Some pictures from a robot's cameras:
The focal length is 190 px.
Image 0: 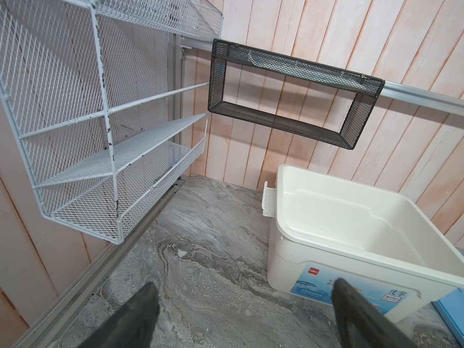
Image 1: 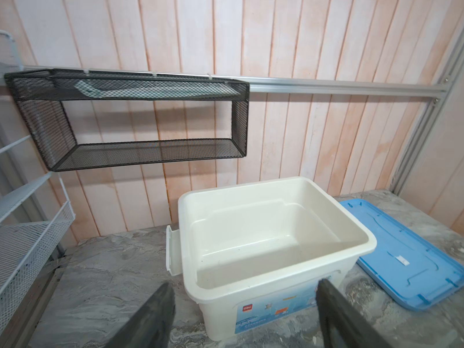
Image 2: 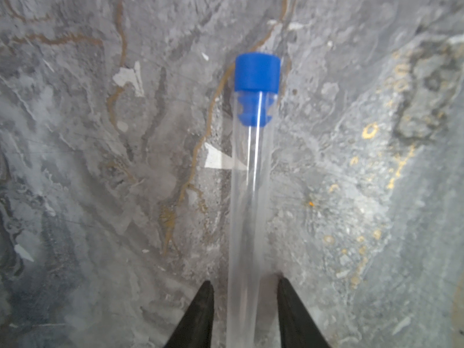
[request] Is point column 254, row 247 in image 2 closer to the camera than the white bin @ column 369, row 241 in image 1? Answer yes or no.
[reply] yes
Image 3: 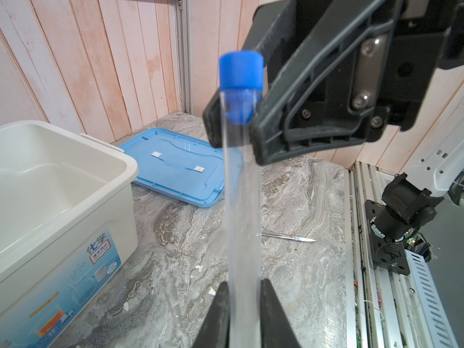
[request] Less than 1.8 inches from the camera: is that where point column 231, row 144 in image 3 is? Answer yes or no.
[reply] no
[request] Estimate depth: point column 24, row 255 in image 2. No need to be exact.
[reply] roughly 5 inches
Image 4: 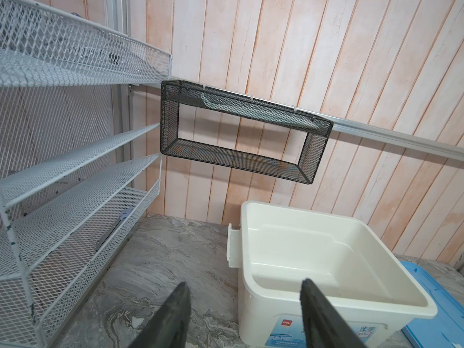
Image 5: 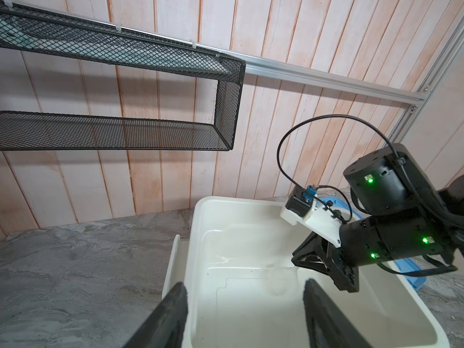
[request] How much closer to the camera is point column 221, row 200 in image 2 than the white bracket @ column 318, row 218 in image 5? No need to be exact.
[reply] 7 inches
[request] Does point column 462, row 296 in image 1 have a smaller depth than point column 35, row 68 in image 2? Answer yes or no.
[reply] no
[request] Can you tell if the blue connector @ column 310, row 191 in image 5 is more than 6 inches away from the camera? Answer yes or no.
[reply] yes
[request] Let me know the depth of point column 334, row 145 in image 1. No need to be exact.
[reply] roughly 25 inches
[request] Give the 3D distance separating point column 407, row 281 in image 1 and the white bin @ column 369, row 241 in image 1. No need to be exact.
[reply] roughly 10 inches
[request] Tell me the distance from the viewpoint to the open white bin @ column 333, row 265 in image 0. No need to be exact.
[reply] roughly 12 inches
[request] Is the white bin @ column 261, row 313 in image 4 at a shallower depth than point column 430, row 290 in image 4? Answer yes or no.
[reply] yes
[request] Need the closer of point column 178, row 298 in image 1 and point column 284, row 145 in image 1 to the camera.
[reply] point column 178, row 298 in image 1
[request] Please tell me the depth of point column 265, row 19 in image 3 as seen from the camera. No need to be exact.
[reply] roughly 4 inches
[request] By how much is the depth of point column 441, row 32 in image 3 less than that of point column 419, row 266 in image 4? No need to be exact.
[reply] 21 inches
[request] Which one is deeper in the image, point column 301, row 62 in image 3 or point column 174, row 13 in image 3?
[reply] point column 174, row 13 in image 3
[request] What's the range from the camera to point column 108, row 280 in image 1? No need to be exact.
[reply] roughly 18 inches
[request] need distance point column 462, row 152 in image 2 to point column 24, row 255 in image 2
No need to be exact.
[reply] roughly 9 inches
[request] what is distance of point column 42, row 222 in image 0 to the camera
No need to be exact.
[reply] roughly 13 inches
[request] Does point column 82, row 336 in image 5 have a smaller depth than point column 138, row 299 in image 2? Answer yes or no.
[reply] no
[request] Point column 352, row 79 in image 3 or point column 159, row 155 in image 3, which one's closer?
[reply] point column 352, row 79 in image 3
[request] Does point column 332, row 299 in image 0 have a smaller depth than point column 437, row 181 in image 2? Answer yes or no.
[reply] no
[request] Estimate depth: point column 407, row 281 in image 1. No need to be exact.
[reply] roughly 17 inches
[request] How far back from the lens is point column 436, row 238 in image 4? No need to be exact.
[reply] roughly 25 inches
